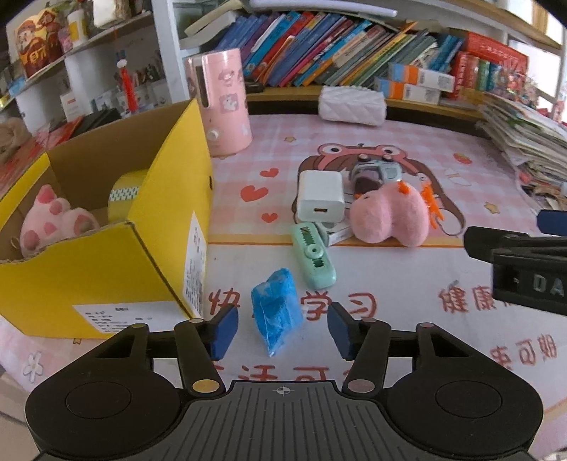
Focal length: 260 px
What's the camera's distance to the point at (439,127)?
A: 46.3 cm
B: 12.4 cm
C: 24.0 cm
A
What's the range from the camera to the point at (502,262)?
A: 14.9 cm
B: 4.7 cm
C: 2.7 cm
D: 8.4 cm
D
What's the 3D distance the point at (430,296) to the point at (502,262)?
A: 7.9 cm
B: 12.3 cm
B
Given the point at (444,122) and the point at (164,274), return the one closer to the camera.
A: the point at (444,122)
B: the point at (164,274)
B
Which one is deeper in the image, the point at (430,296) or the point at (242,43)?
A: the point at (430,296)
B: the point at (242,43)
B
